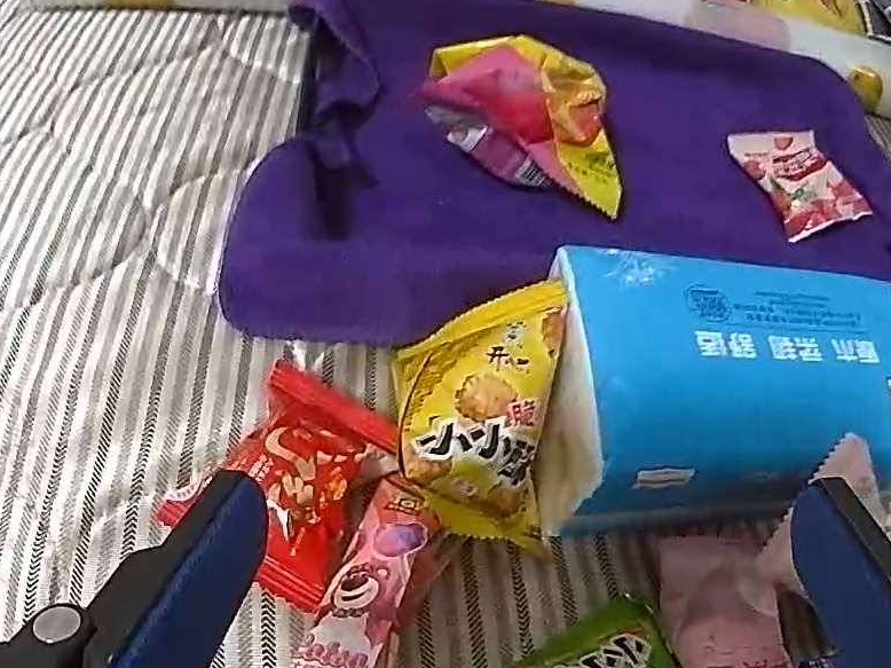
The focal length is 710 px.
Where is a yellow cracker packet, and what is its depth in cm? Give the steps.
Position in the image: (476, 415)
Edge pixels: (398, 404), (543, 417)
Apparent span = √((543 − 398)² + (417 − 404)²) = 146 px
True span ≈ 4.4 cm
Depth = focal length × true span / apparent span = 710 × 4.4 / 146 = 21.4 cm
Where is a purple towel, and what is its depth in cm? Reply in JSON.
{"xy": [356, 209], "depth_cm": 29.5}
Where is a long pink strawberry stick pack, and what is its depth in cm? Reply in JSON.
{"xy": [345, 667], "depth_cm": 15.5}
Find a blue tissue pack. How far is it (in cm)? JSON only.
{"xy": [746, 380], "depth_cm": 21.7}
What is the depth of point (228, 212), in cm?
28.3
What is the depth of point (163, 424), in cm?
21.8
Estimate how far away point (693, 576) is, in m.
0.213
